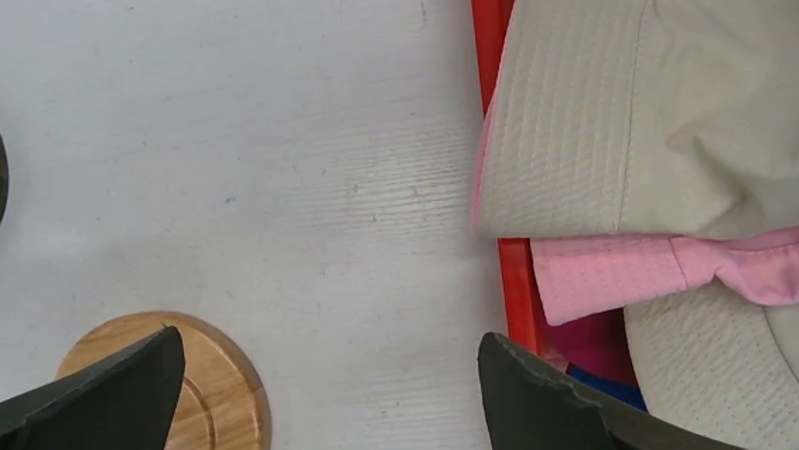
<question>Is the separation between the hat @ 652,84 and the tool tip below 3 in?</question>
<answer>no</answer>
